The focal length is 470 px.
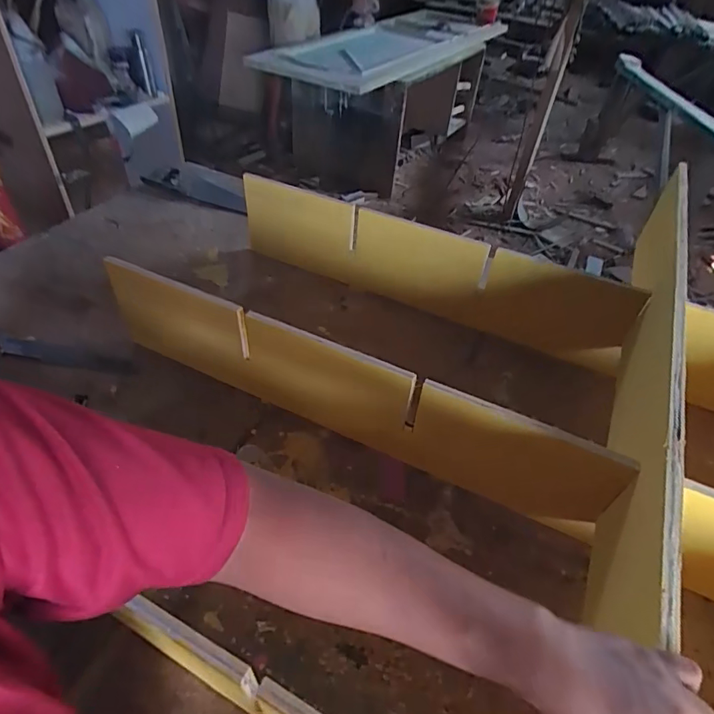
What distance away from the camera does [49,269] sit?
109.4cm

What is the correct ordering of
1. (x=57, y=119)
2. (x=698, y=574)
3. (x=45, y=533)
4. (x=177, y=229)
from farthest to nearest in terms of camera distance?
(x=57, y=119)
(x=177, y=229)
(x=698, y=574)
(x=45, y=533)

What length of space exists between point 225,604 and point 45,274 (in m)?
0.887

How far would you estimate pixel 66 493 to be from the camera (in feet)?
0.822

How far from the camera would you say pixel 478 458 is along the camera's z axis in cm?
68.6

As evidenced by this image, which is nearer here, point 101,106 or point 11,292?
point 11,292

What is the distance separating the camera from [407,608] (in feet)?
1.086

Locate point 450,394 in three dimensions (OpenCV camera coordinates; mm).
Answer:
(125, 50, 629)

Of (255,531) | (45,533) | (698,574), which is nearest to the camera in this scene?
(45,533)

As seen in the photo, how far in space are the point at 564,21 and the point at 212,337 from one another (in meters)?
2.490

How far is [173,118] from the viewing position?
2.332 m

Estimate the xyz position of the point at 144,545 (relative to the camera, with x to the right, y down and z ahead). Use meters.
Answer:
(-0.126, 0.112, 0.280)

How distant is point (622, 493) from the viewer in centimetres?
60.4

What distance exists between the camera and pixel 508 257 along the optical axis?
887 millimetres

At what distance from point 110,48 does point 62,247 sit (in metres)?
1.658

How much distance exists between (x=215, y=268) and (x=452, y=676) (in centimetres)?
94.3

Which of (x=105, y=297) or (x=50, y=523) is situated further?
(x=105, y=297)

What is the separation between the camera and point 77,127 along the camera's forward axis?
76.37 inches

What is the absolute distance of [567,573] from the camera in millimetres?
673

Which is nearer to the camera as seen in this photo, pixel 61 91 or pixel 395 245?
pixel 395 245

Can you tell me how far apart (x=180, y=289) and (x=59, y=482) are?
0.569m

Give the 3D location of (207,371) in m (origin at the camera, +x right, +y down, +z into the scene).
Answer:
(-0.285, 0.027, 0.898)

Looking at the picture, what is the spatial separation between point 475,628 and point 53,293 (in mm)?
1101
